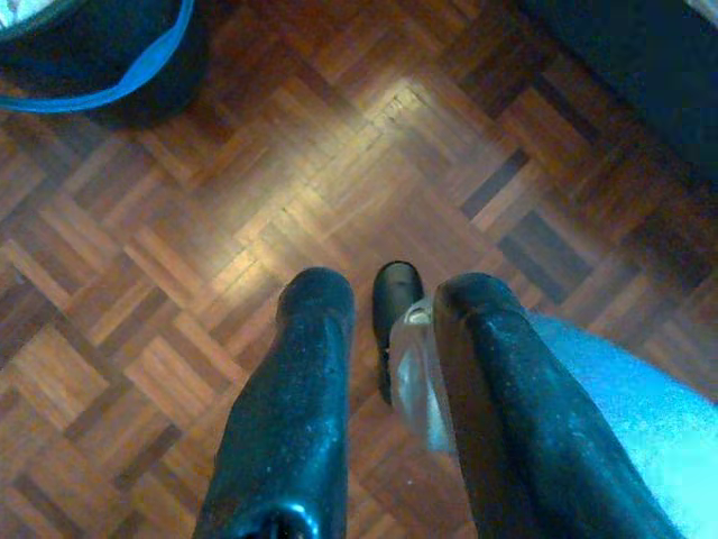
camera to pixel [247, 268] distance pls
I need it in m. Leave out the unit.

0.635

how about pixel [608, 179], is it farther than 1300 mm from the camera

no

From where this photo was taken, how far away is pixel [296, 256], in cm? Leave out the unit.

63.4

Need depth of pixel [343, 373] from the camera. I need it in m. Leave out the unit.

0.070

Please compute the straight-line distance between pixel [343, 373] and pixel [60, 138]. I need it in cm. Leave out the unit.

73.8

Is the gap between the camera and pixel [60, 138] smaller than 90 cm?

yes

